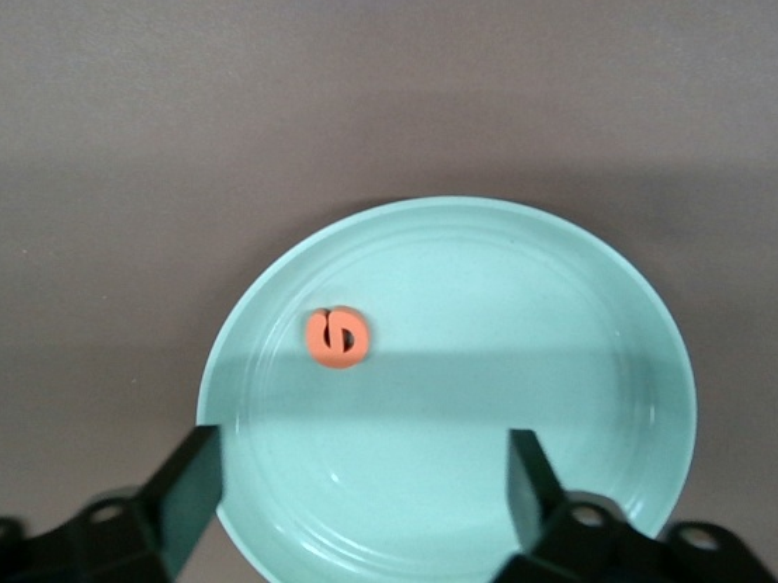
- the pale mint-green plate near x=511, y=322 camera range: 22.5 centimeters.
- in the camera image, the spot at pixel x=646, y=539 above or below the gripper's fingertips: Below.
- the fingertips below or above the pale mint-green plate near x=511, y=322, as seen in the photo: Below.
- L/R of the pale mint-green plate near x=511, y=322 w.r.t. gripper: Right.
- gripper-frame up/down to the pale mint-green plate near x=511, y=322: Up by 2.2 centimeters.
